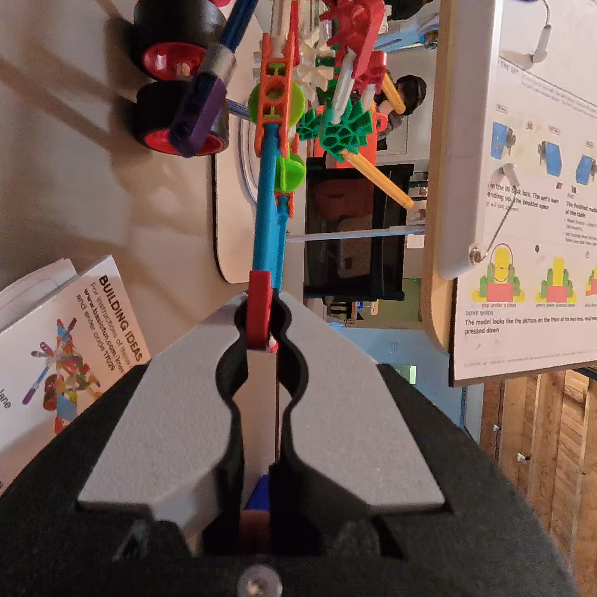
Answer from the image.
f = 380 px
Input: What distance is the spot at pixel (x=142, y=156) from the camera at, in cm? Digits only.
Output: 19
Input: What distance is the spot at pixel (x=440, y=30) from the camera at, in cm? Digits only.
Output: 28
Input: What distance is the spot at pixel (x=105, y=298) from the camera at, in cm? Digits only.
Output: 13
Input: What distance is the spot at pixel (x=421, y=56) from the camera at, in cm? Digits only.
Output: 417
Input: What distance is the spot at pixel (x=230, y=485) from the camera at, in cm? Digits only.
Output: 7
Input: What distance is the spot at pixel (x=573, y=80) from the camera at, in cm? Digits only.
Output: 36
